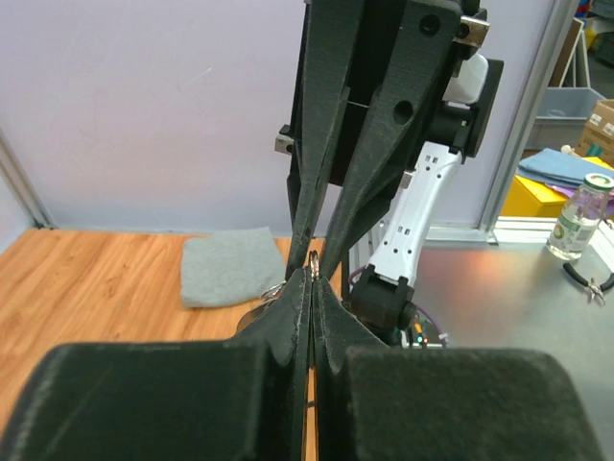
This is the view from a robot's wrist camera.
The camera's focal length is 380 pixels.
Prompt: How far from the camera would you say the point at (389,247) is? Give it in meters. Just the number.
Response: 0.503

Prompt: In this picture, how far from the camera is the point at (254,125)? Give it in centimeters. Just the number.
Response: 71.6

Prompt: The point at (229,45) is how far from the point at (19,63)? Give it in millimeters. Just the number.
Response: 385

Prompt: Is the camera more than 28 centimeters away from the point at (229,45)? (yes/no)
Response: Yes

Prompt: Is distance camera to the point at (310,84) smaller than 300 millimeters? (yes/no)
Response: Yes

